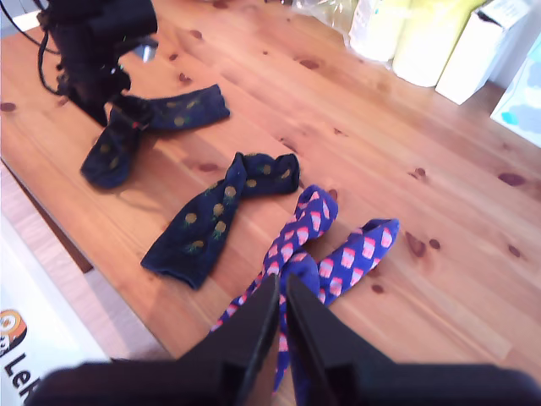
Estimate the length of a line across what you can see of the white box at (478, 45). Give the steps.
Real size ≈ 6.4 cm
Opposite edges: (461, 34), (495, 55)
Apparent size = √((495 - 461)² + (55 - 34)²) = 40 px
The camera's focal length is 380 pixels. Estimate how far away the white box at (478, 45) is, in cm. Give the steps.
Distance from the camera = focal length × real size / apparent size = 380 × 6.4 / 40 = 60.8 cm
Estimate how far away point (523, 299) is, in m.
0.470
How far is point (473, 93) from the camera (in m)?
0.716
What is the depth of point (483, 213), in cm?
54.7
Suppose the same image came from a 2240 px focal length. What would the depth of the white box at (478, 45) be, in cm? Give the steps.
Distance from the camera = focal length × real size / apparent size = 2240 × 6.4 / 40 = 358.4 cm
